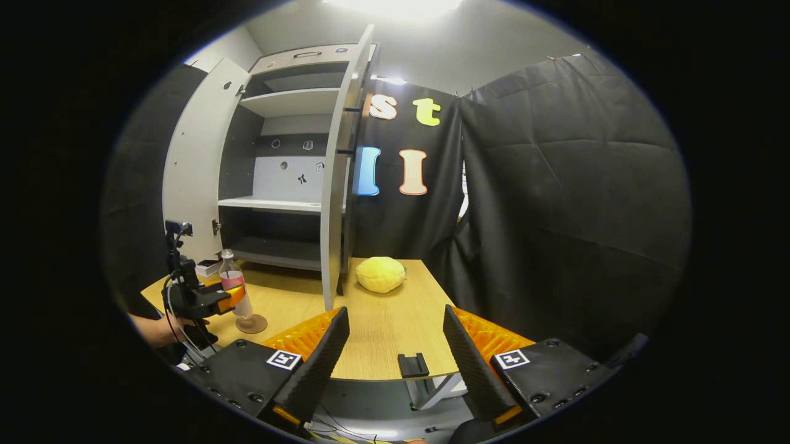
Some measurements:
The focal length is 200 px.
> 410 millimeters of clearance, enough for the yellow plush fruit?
Yes.
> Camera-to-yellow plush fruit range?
674 millimeters.
